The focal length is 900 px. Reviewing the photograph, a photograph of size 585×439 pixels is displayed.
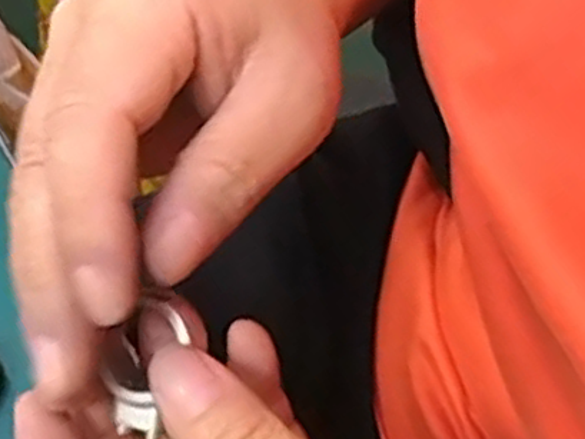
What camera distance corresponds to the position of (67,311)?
0.185 meters

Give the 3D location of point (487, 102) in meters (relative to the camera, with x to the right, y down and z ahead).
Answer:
(0.049, -0.030, 0.228)

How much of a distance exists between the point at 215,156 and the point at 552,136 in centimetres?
8.1

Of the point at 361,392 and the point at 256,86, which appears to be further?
the point at 361,392

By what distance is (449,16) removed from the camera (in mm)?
240

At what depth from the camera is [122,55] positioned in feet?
0.621

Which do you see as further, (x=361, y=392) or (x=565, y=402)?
(x=361, y=392)

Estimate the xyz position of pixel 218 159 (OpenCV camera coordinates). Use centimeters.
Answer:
(-1.7, -1.4, 20.4)

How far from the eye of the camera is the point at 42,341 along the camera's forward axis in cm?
18.8

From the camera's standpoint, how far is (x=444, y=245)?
0.341 m

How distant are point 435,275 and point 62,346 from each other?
18.3 centimetres

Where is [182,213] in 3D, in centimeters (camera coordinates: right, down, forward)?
(-2.5, -0.1, 20.0)

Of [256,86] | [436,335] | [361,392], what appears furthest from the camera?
[361,392]

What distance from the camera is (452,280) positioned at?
32.9 cm

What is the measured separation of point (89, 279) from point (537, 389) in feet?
0.420

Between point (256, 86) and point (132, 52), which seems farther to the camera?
point (256, 86)

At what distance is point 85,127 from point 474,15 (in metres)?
0.107

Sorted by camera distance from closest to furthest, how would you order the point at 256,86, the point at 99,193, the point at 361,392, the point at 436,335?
the point at 99,193, the point at 256,86, the point at 436,335, the point at 361,392

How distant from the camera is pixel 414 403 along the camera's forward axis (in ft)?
1.092

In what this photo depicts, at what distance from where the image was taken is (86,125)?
7.20 inches

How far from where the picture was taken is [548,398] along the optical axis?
23.9 centimetres

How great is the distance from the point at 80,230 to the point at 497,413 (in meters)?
0.176
